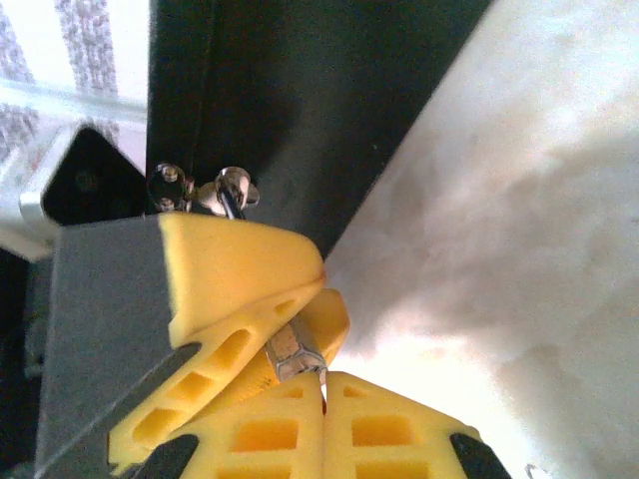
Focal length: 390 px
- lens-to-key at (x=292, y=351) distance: 9.4 centimeters
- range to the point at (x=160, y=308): 8.0 centimeters
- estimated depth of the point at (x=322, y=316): 12.1 centimeters
